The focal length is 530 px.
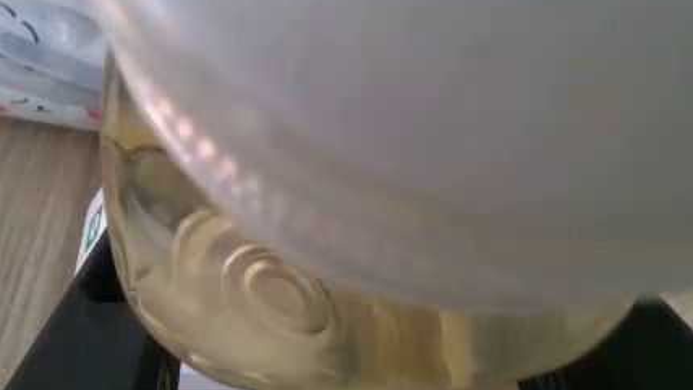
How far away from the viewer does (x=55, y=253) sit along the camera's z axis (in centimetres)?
20.9

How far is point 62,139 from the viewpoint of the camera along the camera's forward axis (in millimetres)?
239

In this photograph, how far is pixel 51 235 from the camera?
0.211m

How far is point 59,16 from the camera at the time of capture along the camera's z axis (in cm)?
20.5

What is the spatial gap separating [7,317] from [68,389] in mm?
150

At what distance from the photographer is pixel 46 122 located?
239 millimetres

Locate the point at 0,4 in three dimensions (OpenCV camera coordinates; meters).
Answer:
(-0.141, -0.078, 0.197)

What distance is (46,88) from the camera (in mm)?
226

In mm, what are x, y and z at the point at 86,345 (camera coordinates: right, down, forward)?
(-36, 21, 70)

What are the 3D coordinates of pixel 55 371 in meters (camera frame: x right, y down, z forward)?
(-0.038, 0.023, 0.067)

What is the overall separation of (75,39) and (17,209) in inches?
3.02

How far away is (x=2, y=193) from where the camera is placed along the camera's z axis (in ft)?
0.681

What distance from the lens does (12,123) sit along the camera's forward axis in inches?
8.95

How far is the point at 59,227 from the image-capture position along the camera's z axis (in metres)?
0.215
